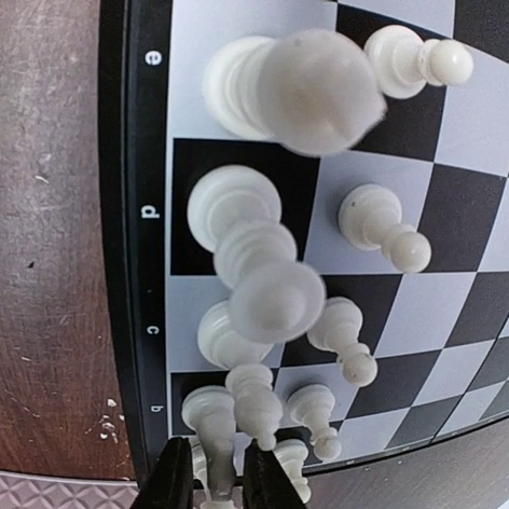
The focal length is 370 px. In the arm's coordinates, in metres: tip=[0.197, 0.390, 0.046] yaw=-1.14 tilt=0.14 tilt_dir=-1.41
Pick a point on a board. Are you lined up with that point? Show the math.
Board: at (457, 333)
Spot straight below the gripper: (218, 452)
Error right in the picture: about 0.088 m
Error up in the picture: about 0.016 m
Picture right, in the arm's axes = (cos(yaw), sin(yaw)) = (cos(-1.14), sin(-1.14)) = (0.418, -0.909)
Picture up, in the arm's axes = (-sin(yaw), cos(yaw)) = (0.909, 0.418)
Move = error right * picture right + error up * picture up = 0.088 * (0.418, -0.909) + 0.016 * (0.909, 0.418) = (0.051, -0.073) m
Target = tip + move = (0.197, 0.390) + (0.051, -0.073) = (0.248, 0.317) m
Length of the move = sqrt(0.051^2 + (-0.073)^2) = 0.089 m
Lined up (within 0.02 m)? 0.089 >= 0.02, so no
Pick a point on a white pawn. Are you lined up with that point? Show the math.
White pawn: at (371, 212)
Spot straight below the gripper: (218, 452)
Error right in the picture: about 0.035 m
Error up in the picture: about 0.065 m
Picture right, in the arm's axes = (cos(yaw), sin(yaw)) = (cos(-1.14), sin(-1.14)) = (0.418, -0.909)
Picture up, in the arm's axes = (-sin(yaw), cos(yaw)) = (0.909, 0.418)
Move = error right * picture right + error up * picture up = 0.035 * (0.418, -0.909) + 0.065 * (0.909, 0.418) = (0.074, -0.005) m
Target = tip + move = (0.197, 0.390) + (0.074, -0.005) = (0.271, 0.385) m
Length of the move = sqrt(0.074^2 + (-0.005)^2) = 0.074 m
Lined up (within 0.02 m)? 0.074 >= 0.02, so no
